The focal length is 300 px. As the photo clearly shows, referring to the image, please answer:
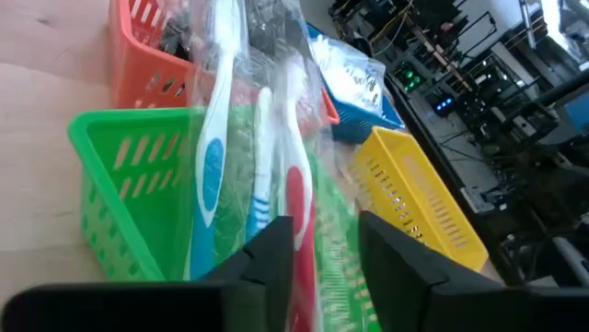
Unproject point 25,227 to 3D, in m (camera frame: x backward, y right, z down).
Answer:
(-0.117, -0.107, 0.023)

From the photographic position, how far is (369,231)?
9.1 cm

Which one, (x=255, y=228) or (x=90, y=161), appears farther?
(x=255, y=228)

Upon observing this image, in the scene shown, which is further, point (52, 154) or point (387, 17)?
point (387, 17)

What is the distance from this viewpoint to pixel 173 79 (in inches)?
5.77

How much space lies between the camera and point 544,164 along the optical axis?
14.23 inches

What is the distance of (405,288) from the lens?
0.225ft

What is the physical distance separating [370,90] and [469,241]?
19.8 centimetres

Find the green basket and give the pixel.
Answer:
[121, 184]

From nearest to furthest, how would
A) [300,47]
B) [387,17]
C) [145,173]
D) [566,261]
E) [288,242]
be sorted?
[288,242] < [145,173] < [300,47] < [566,261] < [387,17]

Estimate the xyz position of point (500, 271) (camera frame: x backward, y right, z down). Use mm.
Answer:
(-503, 347, 174)

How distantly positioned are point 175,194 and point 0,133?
77 mm

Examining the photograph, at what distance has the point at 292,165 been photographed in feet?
0.42

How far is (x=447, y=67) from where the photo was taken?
15.807 feet

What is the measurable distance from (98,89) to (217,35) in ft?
0.26

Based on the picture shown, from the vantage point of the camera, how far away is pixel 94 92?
16.8cm

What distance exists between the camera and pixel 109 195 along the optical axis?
9.3cm

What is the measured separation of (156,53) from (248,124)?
5.1cm
